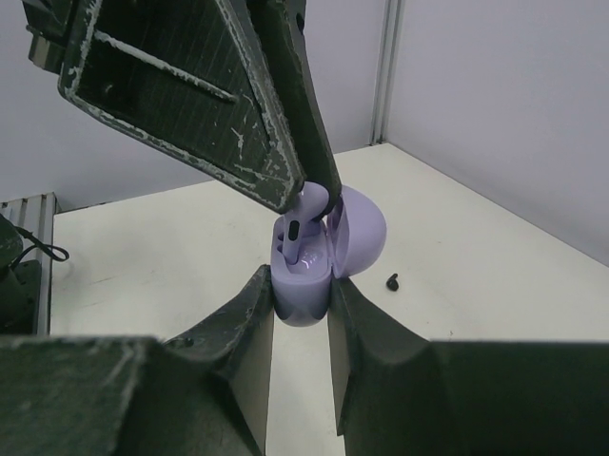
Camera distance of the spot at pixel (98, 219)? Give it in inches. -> 23.8
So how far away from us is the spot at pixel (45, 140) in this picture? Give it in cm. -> 62.9
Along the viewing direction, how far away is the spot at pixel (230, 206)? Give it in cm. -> 64.0
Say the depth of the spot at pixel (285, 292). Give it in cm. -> 11.8
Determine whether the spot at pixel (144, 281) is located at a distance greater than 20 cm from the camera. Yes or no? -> Yes
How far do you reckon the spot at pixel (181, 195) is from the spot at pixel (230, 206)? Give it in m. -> 0.104
